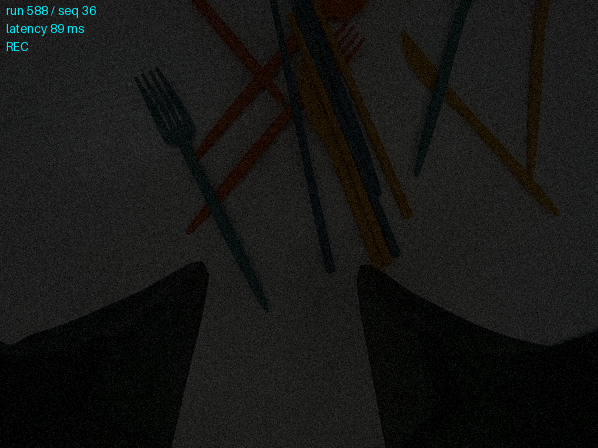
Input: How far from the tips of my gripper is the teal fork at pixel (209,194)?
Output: 11.8 cm
